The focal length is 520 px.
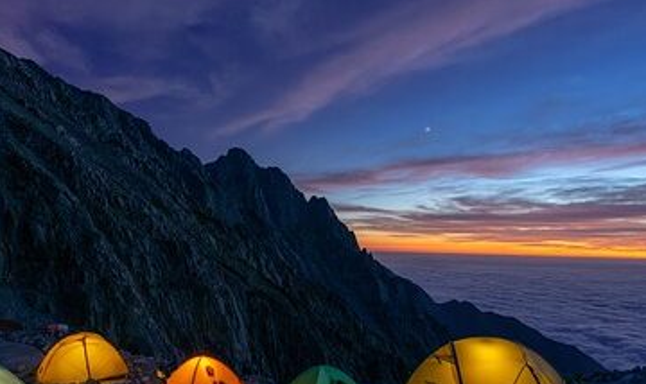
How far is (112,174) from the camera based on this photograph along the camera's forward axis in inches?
2113

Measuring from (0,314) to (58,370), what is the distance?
575 inches

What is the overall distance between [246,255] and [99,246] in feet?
105

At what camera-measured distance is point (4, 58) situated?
60.7 meters

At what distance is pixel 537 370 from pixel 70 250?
34.7 meters

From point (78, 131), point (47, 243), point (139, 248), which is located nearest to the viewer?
point (47, 243)

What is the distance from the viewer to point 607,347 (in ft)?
276

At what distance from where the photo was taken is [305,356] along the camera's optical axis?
6030cm

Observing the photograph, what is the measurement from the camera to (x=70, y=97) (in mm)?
65711

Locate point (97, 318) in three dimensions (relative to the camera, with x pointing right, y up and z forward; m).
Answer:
(-16.41, -9.20, 35.54)

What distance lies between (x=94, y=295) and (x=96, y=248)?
12.8 feet

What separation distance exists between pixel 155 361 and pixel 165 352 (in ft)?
62.1

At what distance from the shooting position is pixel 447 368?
11.5m

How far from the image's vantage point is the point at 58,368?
16.0m

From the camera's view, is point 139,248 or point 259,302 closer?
point 139,248

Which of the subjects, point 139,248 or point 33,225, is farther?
point 139,248

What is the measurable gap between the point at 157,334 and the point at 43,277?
945 cm

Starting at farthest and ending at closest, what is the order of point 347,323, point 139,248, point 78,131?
1. point 347,323
2. point 78,131
3. point 139,248

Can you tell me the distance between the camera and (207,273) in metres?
50.8

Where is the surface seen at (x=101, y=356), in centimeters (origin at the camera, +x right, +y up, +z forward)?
(-765, -566, 1678)

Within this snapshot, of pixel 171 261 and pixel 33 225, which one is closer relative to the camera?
pixel 33 225

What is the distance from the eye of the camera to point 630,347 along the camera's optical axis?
267ft

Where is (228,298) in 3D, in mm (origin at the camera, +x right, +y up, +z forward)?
(-9866, -11059, 52270)
